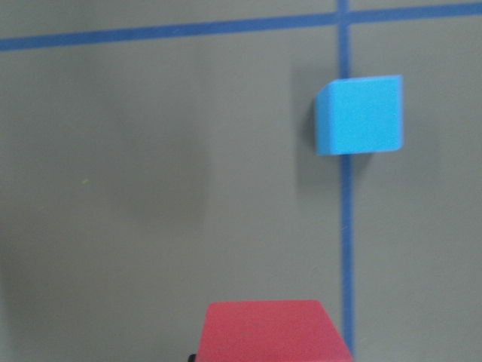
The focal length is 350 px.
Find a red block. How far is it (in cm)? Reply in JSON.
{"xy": [273, 331], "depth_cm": 13.4}
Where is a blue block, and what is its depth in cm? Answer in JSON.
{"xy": [358, 111], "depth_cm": 24.1}
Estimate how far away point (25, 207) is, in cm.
30.2
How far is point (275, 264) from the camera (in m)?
0.303
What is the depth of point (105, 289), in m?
0.307
